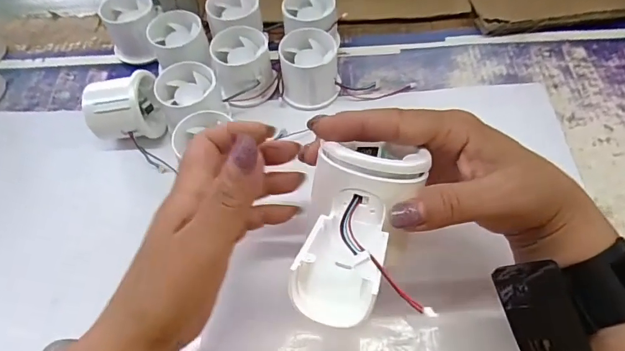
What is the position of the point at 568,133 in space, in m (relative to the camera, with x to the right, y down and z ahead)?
(0.222, -0.037, 0.365)

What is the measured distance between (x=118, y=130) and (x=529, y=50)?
39.4 centimetres

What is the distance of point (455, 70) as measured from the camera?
0.407m

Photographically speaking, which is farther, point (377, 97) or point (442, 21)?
point (442, 21)

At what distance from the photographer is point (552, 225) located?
23.1 cm

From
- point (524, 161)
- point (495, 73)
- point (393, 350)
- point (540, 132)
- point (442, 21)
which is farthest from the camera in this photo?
point (442, 21)

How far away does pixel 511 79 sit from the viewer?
399 millimetres

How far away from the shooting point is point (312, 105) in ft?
1.274

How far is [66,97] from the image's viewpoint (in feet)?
1.387

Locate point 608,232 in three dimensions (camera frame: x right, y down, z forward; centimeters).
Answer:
(16.3, 3.2, 23.1)

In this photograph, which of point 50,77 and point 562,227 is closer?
point 562,227

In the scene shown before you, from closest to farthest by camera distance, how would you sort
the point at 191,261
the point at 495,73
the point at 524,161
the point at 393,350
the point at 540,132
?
the point at 191,261
the point at 524,161
the point at 393,350
the point at 540,132
the point at 495,73

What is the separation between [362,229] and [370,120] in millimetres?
54

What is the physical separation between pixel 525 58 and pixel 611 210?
166 millimetres

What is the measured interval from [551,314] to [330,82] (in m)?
0.253

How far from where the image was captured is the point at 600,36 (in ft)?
1.395

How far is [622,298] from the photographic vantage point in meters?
0.218

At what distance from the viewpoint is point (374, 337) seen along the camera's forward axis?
0.293 meters

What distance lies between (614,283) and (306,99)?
266mm

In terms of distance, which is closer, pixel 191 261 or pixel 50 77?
pixel 191 261

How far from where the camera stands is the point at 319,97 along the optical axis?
0.385 m

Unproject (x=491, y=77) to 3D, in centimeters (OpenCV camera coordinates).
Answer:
(17.1, -9.4, 40.0)

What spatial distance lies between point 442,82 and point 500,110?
6.0 cm
